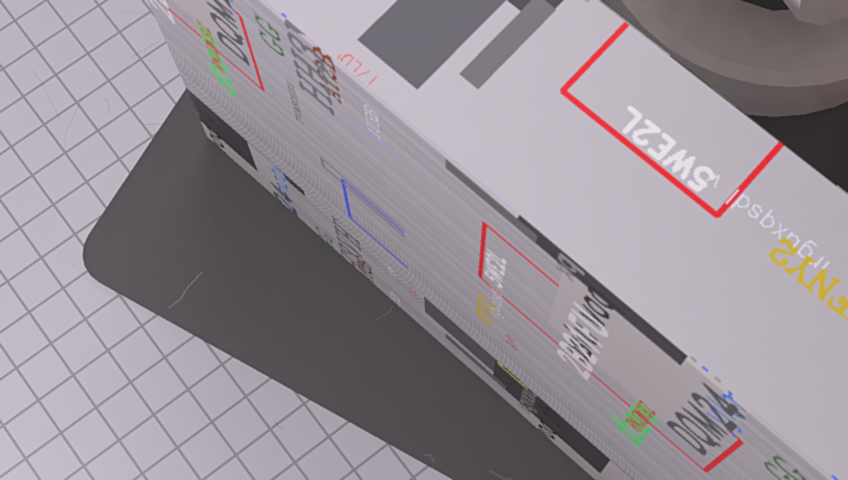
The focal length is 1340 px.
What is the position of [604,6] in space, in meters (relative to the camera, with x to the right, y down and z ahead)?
(0.044, -0.056, 0.323)

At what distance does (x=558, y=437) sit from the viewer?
1.523 feet

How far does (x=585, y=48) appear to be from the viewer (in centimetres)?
31.9

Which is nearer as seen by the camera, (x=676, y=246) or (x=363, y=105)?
(x=676, y=246)

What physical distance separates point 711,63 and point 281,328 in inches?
7.29

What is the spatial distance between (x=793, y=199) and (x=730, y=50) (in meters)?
0.192

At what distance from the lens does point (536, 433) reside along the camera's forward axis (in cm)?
48.0

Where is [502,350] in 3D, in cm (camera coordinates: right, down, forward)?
(2.5, 3.5, 42.4)

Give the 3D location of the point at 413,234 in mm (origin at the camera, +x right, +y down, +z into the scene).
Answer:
(-3, -2, 393)

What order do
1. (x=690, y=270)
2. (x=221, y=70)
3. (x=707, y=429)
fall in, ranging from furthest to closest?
(x=221, y=70) → (x=707, y=429) → (x=690, y=270)

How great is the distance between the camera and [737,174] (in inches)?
12.16

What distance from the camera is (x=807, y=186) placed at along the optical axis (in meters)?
0.308

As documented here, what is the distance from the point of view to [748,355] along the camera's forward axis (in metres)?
0.295

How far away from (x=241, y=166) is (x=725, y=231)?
251mm

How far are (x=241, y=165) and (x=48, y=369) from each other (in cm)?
10.4

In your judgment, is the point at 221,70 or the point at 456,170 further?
the point at 221,70

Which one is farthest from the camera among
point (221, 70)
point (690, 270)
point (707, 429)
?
point (221, 70)

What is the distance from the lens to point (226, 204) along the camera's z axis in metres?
0.509

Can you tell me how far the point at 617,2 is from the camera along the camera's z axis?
19.86 inches

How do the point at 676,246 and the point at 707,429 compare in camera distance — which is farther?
the point at 707,429

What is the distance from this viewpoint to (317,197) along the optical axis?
45.3 cm

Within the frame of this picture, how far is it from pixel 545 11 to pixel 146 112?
0.797ft

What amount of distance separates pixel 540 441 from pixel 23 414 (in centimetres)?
18.8
